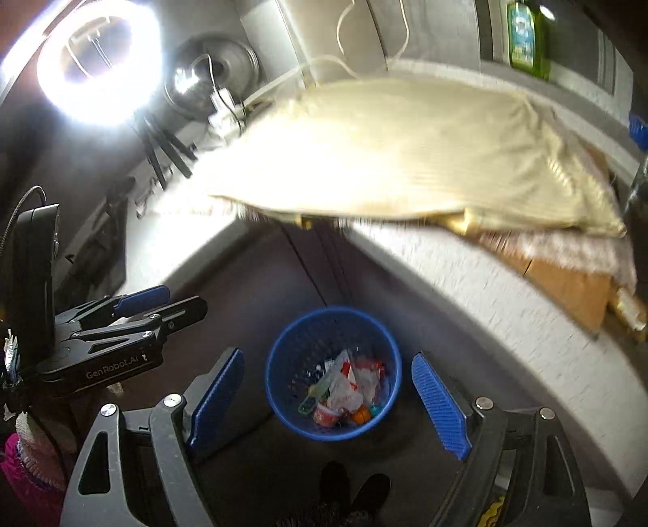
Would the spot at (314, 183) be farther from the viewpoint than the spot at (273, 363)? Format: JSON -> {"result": false}
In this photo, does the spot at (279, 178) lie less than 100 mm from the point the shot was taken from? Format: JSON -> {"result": false}
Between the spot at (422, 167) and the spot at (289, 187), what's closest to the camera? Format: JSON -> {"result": "spot at (422, 167)"}
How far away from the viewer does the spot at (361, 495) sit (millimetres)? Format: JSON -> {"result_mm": 636}
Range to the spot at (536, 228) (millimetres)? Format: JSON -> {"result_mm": 157}
